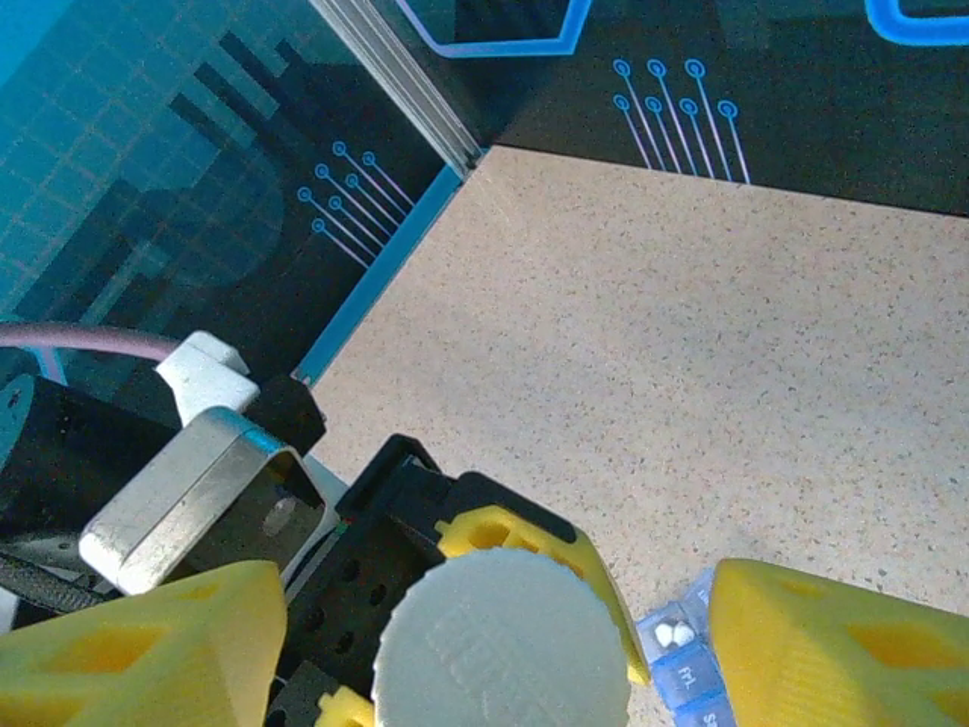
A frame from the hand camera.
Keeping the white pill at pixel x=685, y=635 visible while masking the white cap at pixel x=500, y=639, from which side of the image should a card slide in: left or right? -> Left.
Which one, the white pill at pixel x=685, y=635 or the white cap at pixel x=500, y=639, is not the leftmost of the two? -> The white pill.
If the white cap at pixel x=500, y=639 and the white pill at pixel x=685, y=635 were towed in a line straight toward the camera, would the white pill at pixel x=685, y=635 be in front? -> No.
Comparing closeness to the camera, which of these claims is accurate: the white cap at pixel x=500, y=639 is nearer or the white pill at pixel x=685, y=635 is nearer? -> The white cap is nearer.
